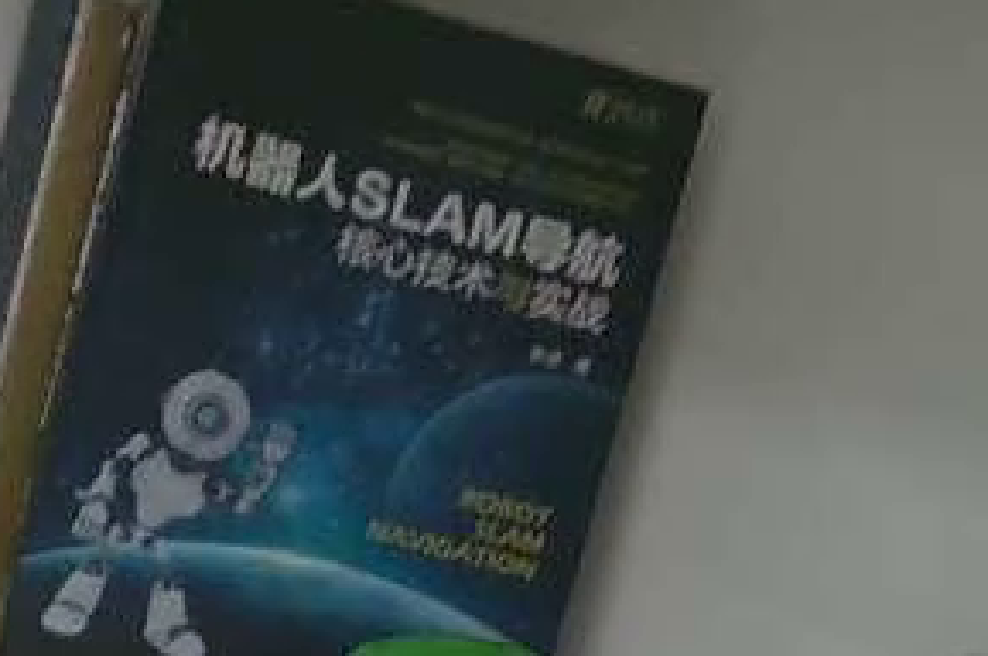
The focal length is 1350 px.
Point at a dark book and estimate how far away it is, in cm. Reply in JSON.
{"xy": [388, 220], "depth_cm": 41.3}
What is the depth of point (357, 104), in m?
0.407
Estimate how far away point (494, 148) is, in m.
0.406
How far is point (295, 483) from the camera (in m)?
0.426
